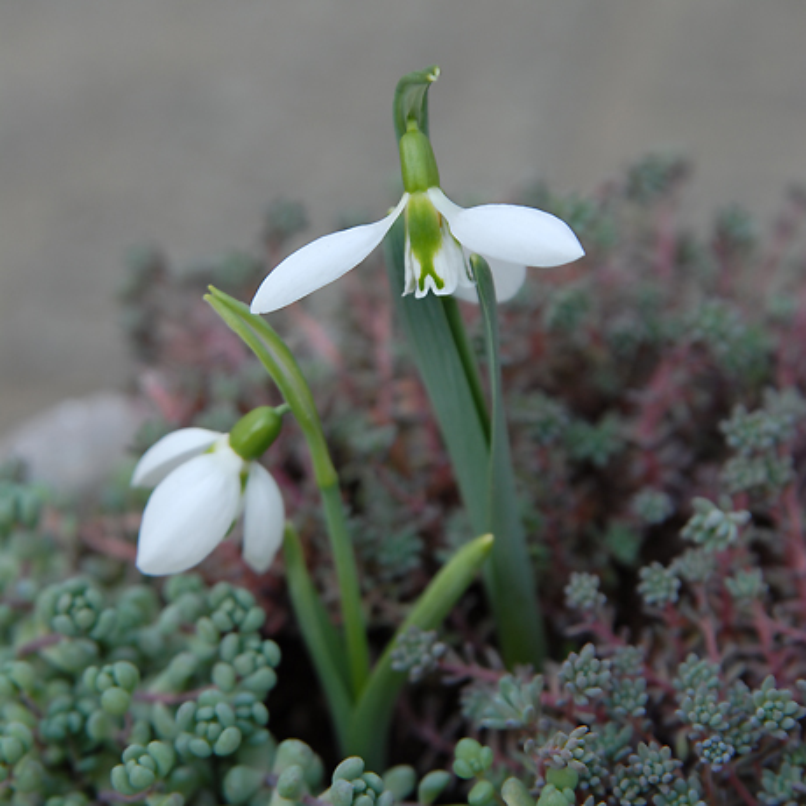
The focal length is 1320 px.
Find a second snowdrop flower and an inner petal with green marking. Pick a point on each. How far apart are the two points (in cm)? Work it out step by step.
Second snowdrop flower: at (209, 494), depth ≈ 26.4 cm
Inner petal with green marking: at (431, 251), depth ≈ 24.7 cm
Difference in the image plane ≈ 6.4 cm
Depth difference = 26.4 − 24.7 = 1.7 cm
Distance = √(difference in the image plane² + depth difference²) = √(6.4² + 1.7²) = 6.6 cm
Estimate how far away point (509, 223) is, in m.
0.24
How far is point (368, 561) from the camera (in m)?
0.34
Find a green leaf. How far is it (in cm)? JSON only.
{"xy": [507, 510], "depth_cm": 29.1}
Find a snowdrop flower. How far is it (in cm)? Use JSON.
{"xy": [431, 240], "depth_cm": 24.6}
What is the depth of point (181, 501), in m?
0.26
